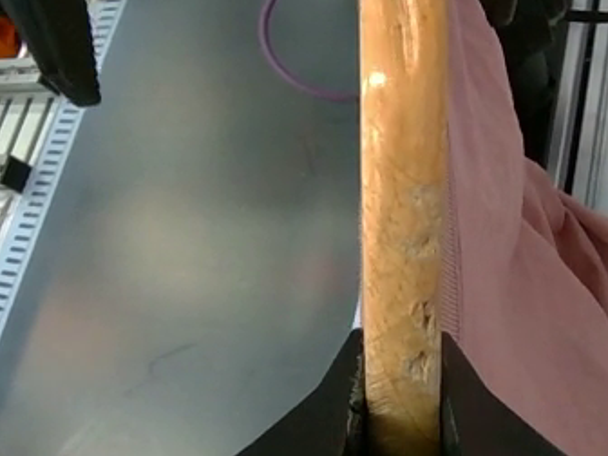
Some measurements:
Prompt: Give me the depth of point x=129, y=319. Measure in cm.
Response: 60.4 cm

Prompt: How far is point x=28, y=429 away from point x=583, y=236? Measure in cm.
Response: 47.0 cm

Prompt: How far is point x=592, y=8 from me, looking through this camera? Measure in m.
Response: 0.504 m

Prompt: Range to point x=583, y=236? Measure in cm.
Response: 40.1 cm

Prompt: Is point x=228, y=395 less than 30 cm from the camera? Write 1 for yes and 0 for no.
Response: 0

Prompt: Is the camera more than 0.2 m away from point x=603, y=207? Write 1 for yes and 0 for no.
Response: 1

